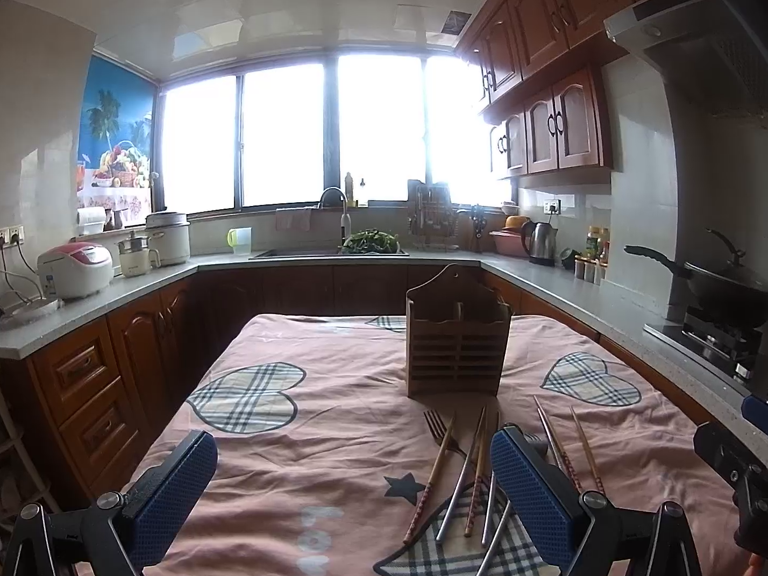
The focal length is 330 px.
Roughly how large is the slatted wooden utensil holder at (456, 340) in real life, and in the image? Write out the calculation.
Real span ~ 19.3 cm
Edge pixels: (458, 264), (459, 393)
Span in the image = sqrt((459 - 458)**2 + (393 - 264)**2) = 129 px
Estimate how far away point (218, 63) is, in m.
1.694
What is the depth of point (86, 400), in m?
0.788
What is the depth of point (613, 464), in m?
0.279
